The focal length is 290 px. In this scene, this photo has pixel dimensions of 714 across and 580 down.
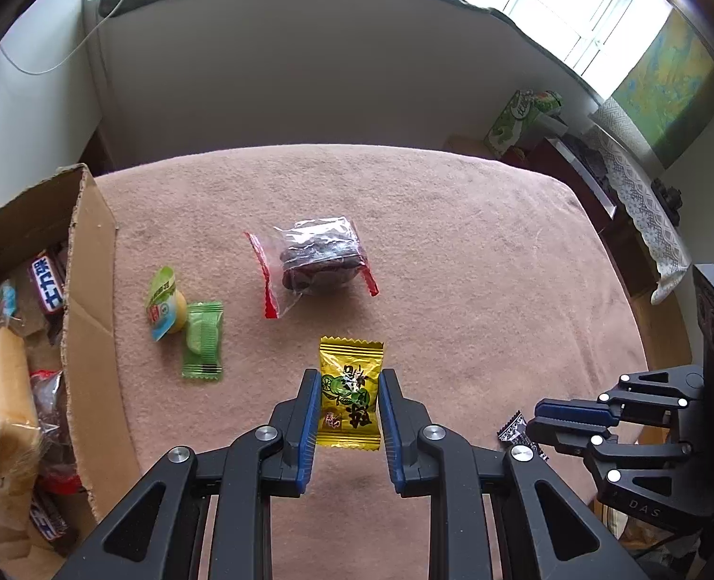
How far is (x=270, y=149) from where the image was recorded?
0.235m

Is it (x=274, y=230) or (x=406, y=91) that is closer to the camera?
(x=274, y=230)

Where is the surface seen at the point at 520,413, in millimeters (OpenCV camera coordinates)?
(126, 93, 183)

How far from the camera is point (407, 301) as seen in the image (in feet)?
0.660

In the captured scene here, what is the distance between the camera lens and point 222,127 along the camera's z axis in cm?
56.8

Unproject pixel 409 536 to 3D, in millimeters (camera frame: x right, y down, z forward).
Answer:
(33, 149, 128)

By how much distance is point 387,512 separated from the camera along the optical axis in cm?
13.4

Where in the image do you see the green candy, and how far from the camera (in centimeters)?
(203, 341), 15.0 centimeters

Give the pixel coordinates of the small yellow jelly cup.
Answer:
[165,305]

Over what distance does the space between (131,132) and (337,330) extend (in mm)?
716

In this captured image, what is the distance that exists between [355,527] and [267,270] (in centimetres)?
15.8

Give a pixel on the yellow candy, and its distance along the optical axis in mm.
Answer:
[350,391], 118 mm

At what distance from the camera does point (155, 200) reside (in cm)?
18.2

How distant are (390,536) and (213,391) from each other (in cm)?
13.6

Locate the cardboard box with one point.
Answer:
[92, 329]

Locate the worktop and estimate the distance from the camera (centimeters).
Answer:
(474, 271), 23.2 centimeters

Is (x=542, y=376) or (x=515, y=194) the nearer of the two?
(x=542, y=376)

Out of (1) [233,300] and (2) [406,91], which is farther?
(2) [406,91]

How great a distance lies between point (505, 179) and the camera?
1.033 feet

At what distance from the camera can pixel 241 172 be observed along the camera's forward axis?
214mm

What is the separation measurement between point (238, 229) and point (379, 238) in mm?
104

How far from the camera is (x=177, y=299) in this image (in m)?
0.140
